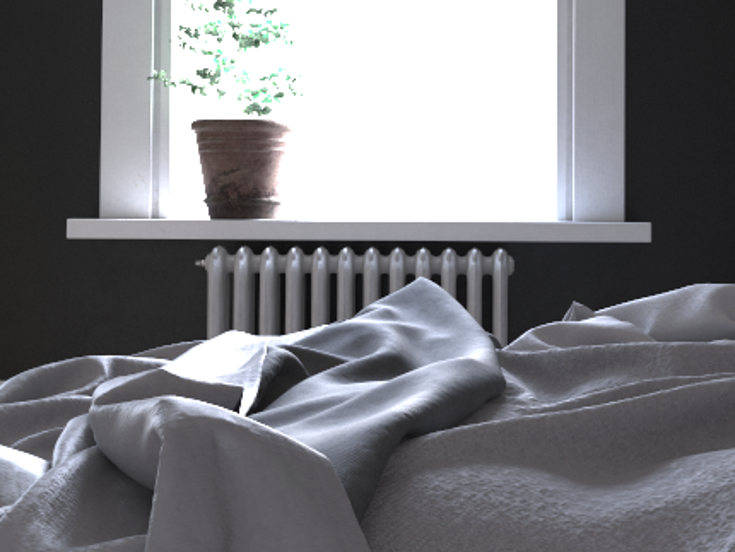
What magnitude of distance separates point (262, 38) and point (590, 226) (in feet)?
4.19

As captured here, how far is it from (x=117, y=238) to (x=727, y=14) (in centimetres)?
229

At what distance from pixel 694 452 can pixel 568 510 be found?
355 mm

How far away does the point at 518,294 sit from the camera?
5.43 metres

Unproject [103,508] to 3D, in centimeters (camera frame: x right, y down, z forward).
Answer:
(-24, 21, 142)

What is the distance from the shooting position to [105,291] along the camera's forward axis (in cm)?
553

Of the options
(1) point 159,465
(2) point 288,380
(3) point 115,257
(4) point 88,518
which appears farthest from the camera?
(3) point 115,257

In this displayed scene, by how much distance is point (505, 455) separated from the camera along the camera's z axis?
163cm

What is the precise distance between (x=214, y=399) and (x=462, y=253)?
12.9 feet

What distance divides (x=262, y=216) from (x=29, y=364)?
105 centimetres

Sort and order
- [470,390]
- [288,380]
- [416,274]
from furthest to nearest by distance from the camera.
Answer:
[416,274], [288,380], [470,390]

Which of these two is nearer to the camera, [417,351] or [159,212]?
[417,351]

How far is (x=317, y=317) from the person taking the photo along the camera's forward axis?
509cm

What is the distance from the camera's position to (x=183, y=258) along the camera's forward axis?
18.1ft

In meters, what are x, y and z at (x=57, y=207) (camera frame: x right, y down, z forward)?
(-1.12, -0.25, 5.53)

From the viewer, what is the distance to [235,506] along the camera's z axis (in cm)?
133

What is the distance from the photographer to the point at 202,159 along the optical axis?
5239 millimetres

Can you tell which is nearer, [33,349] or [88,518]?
[88,518]

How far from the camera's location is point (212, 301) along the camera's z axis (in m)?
5.11

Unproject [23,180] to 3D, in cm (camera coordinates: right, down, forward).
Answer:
(-124, -35, 553)

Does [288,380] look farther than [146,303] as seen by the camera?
No

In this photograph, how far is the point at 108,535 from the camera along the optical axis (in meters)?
1.37

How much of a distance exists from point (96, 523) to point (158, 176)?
4087 millimetres
